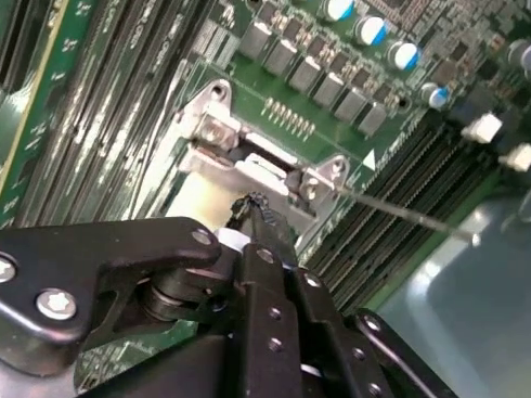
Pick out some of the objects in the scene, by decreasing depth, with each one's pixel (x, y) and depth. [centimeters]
1. silver cylindrical capacitor: [436, 97], 15.3 cm
2. white plastic connector: [486, 128], 14.9 cm
3. silver cylindrical capacitor: [402, 55], 14.6 cm
4. silver cylindrical capacitor: [371, 30], 14.2 cm

